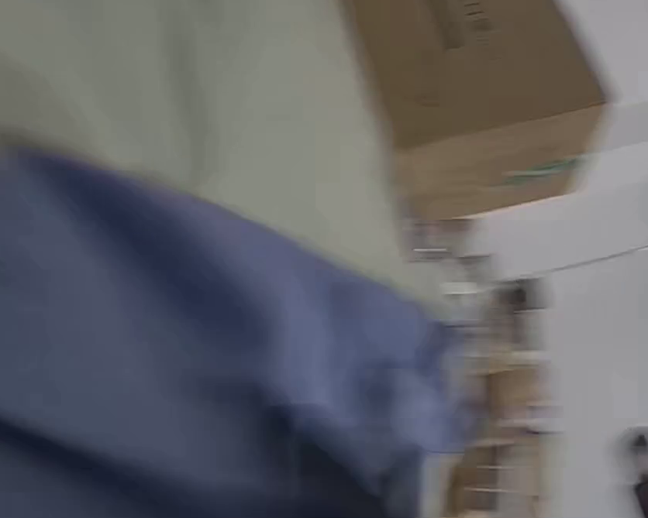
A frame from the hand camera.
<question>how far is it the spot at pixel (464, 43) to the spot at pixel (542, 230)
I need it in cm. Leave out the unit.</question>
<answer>190.5</answer>
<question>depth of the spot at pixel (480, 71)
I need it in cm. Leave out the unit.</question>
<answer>83.2</answer>
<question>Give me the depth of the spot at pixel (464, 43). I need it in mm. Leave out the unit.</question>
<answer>854</answer>
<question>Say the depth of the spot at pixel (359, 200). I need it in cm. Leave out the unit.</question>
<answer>45.4</answer>
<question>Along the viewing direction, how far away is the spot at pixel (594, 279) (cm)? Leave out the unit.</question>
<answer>247.7</answer>
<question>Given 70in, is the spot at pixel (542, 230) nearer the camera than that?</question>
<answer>nope</answer>
